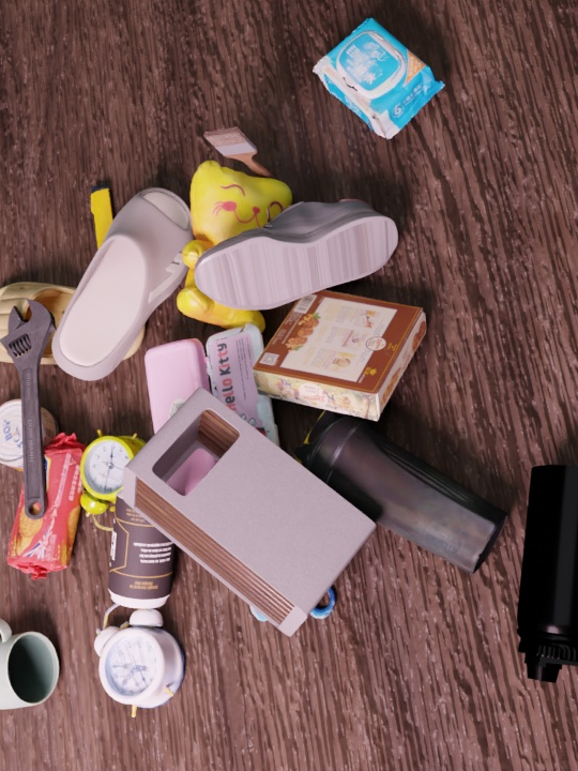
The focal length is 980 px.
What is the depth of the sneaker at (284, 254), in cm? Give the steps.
Edges: (197, 286), (391, 220)
Physical span parallel to the image plane: about 23.2 cm
Span in the image = sqrt((391 - 197)^2 + (286 - 220)^2) = 205 px
Distance from the camera = focal length * physical span / span in the image = 980 * 23.2 / 205 = 110.9 cm
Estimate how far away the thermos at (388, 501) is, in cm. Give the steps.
Edges: (310, 431), (490, 550)
Physical span parallel to the image plane: about 22.3 cm
Span in the image = sqrt((490 - 310)^2 + (550 - 431)^2) = 216 px
Distance from the camera = focal length * physical span / span in the image = 980 * 22.3 / 216 = 101.2 cm
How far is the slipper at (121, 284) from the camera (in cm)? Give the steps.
Edges: (177, 194), (76, 378)
Physical span parallel to the image plane: about 25.1 cm
Span in the image = sqrt((177 - 76)^2 + (378 - 194)^2) = 210 px
Distance from the camera = focal length * physical span / span in the image = 980 * 25.1 / 210 = 117.1 cm
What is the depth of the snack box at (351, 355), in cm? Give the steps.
Edges: (270, 338), (407, 369)
Physical span parallel to the image plane: about 15.2 cm
Span in the image = sqrt((407 - 270)^2 + (369 - 338)^2) = 140 px
Distance from the camera = focal length * physical span / span in the image = 980 * 15.2 / 140 = 106.4 cm
